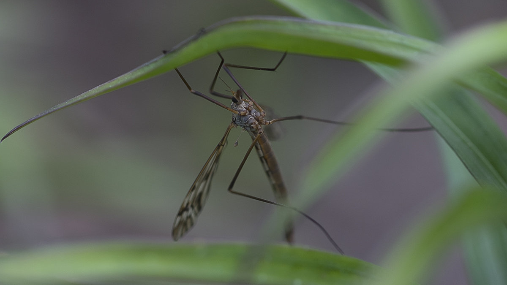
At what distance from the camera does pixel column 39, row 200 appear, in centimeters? 8.3 centimeters.
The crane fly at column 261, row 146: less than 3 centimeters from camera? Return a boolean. False
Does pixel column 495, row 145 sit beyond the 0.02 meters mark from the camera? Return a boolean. True
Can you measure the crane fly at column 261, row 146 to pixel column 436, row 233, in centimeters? 3.5 centimeters.
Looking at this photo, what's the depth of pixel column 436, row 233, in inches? 1.3 inches.
